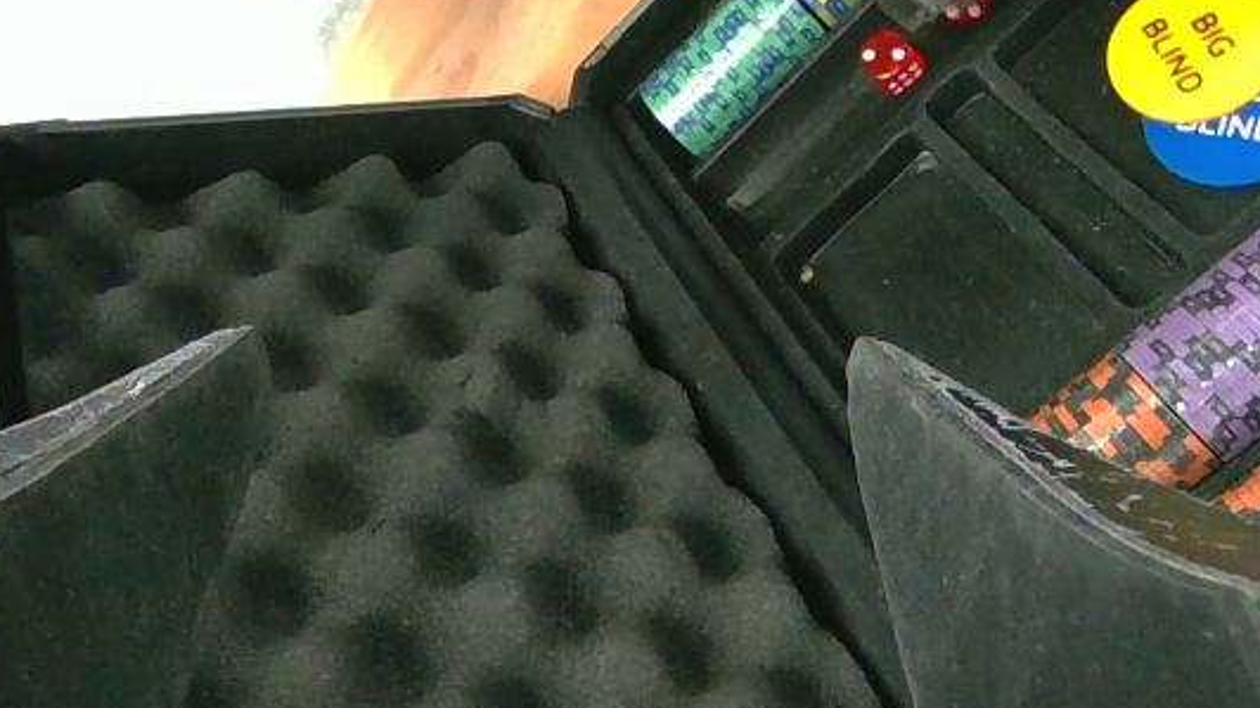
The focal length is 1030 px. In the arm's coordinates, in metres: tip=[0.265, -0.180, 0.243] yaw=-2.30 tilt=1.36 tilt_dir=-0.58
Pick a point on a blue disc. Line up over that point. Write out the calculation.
Blue disc: at (1235, 150)
Going straight down, the gripper lands at: (989, 544)
Offset right in the picture ≈ 0.091 m
Offset up in the picture ≈ 0.104 m
Picture right, in the arm's axes = (cos(yaw), sin(yaw)) = (cos(-2.30), sin(-2.30)) = (-0.666, -0.746)
Picture up, in the arm's axes = (-sin(yaw), cos(yaw)) = (0.746, -0.666)
Move = offset right × picture right + offset up × picture up = 0.091 × (-0.666, -0.746) + 0.104 × (0.746, -0.666) = (0.017, -0.137) m
Goal = tip + move = (0.265, -0.180) + (0.017, -0.137) = (0.282, -0.317) m
Distance to move = √(0.017² + (-0.137)²) = 0.138 m
Lined up before the move (within 0.02 m)? 0.138 ≥ 0.02, so no
